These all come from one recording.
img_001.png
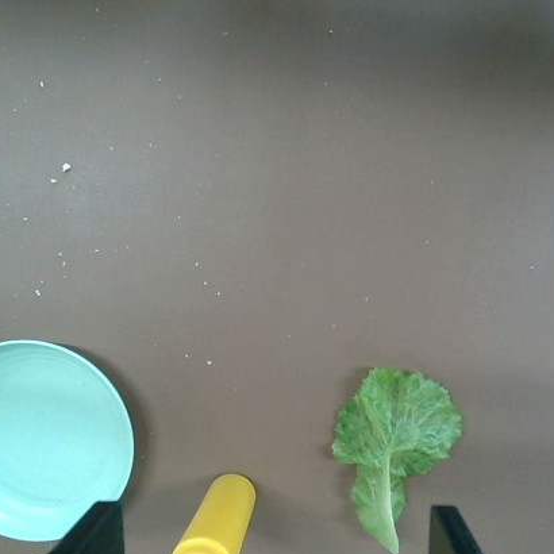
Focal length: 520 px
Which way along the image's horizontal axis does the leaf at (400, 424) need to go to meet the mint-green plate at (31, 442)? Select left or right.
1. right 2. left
2
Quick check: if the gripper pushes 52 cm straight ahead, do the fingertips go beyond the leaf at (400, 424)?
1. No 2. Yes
2
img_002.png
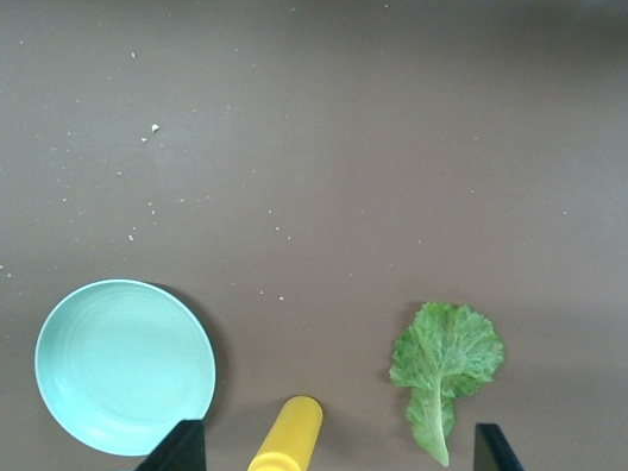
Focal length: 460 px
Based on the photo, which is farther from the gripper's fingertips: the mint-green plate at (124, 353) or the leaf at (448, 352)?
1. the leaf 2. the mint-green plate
2
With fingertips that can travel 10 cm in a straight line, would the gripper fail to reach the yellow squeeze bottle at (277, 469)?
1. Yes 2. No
1
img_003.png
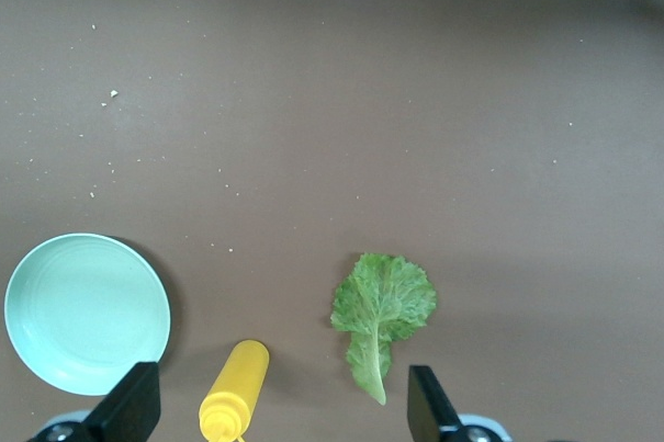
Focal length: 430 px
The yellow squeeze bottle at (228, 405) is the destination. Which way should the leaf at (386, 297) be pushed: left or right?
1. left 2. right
1
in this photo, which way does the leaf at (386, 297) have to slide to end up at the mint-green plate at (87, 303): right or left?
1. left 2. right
1
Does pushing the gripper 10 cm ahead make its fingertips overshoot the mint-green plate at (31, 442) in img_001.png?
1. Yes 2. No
2
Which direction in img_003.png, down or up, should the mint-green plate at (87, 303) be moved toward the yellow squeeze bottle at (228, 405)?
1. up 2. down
2
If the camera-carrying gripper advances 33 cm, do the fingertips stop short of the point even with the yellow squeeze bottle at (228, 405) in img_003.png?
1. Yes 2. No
2
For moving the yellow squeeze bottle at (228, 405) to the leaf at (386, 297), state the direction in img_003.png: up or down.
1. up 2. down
1
